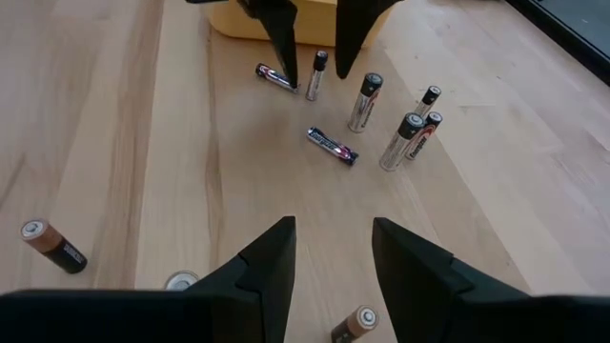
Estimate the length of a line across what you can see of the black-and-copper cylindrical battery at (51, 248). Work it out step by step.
Actual size: about 1.2 cm
Edges: (46, 257), (62, 235)
Size in the image = sqrt((62 - 46)^2 + (257 - 235)^2) = 27 px
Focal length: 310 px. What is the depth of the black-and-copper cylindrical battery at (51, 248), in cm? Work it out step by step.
Depth = focal length * actual size / size in the image = 310 * 1.2 / 27 = 13.8 cm
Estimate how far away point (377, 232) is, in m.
0.100
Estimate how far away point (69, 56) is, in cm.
25.2
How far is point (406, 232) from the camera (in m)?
0.091
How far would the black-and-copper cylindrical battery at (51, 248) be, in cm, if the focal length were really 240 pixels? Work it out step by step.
Depth = focal length * actual size / size in the image = 240 * 1.2 / 27 = 10.7 cm
